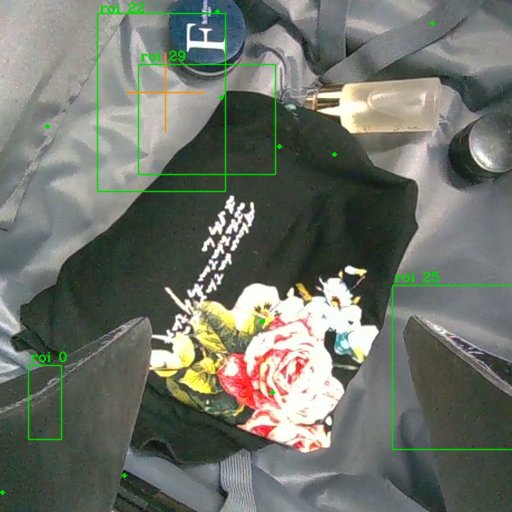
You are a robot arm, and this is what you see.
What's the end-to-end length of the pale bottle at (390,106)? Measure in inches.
Roughly 3.6 inches.
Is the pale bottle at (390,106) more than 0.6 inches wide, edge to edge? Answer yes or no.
Yes
